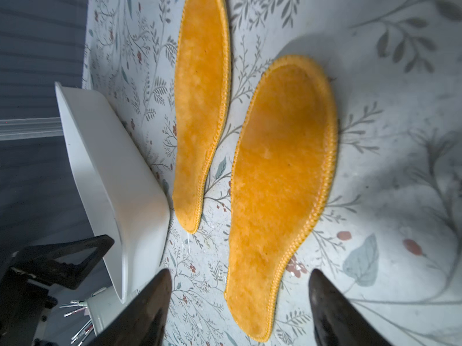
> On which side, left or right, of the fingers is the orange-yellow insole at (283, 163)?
Going by the photo, right.
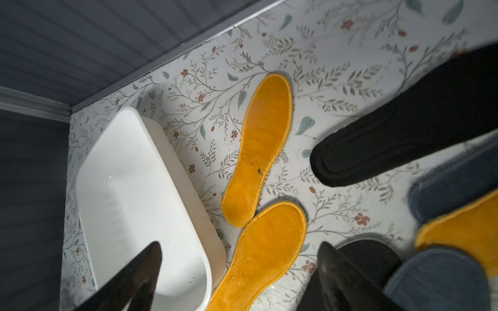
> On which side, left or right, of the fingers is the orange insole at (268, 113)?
Going by the photo, right.
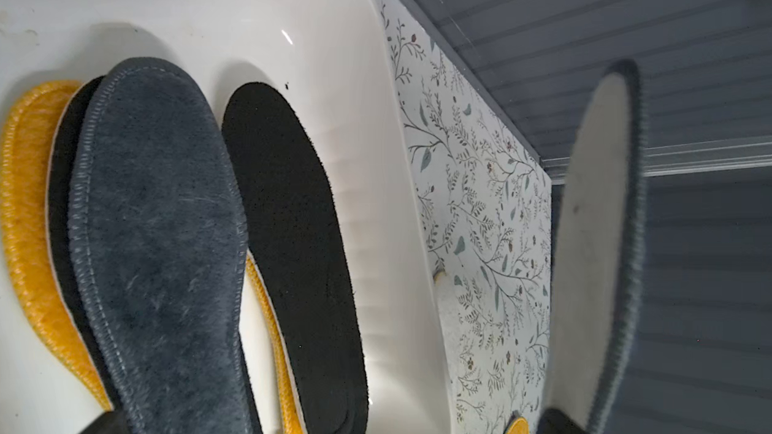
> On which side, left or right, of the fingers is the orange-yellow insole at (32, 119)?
Going by the photo, left.
